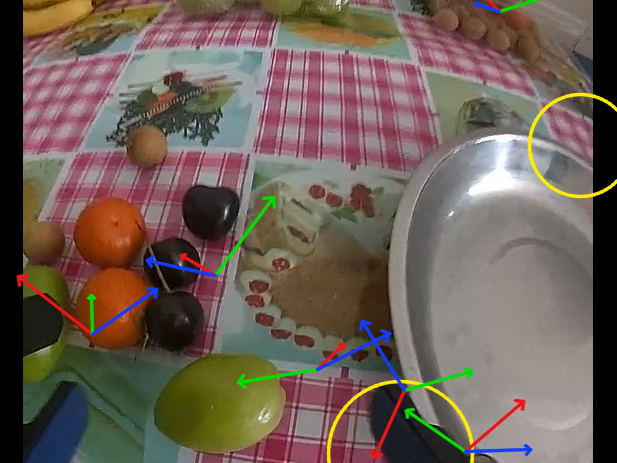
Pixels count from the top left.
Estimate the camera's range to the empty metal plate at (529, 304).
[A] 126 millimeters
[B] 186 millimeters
B

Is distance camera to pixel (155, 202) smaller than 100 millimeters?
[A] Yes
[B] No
B

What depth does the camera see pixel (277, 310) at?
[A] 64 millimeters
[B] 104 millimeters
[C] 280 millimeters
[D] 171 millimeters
D

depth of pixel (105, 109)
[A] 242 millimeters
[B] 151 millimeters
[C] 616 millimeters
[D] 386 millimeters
A

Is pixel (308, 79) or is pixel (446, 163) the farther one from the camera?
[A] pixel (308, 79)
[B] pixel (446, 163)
A

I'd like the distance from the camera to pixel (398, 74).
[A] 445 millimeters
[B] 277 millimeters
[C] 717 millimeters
B

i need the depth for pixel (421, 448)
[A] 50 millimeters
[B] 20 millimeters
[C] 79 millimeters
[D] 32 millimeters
C

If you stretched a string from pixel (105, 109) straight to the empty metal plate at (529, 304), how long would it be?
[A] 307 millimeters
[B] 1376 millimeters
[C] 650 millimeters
A

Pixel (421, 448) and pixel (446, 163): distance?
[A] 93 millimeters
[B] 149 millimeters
B

